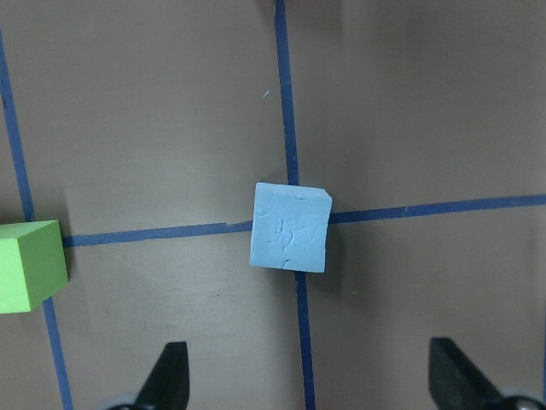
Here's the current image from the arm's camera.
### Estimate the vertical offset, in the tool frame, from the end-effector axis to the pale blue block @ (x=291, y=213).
Up by 0.035 meters.

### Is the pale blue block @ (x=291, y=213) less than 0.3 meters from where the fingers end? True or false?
True.

